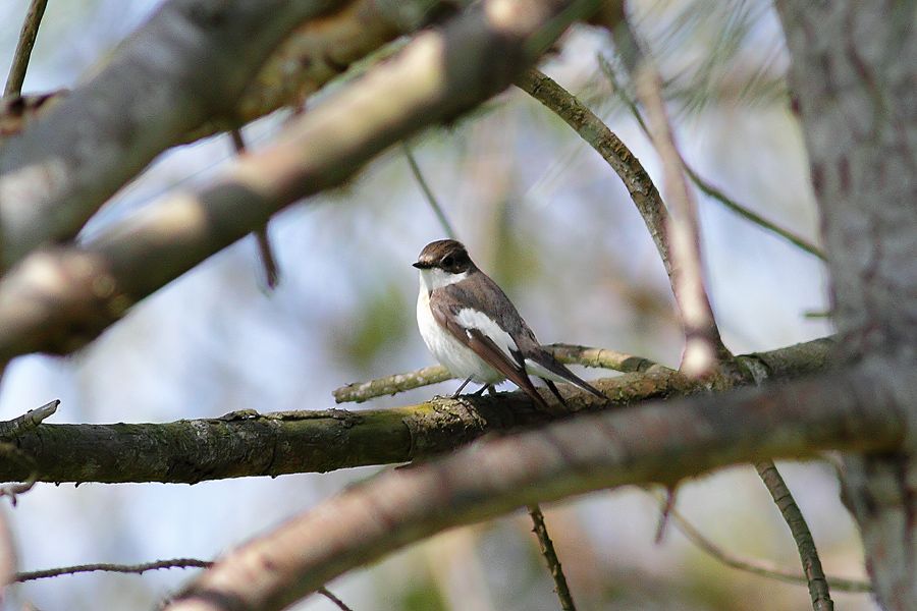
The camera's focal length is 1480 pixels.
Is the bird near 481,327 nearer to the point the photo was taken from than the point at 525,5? No
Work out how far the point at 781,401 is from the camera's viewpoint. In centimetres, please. About 38.1 cm
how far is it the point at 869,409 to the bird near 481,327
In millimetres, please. About 409 mm
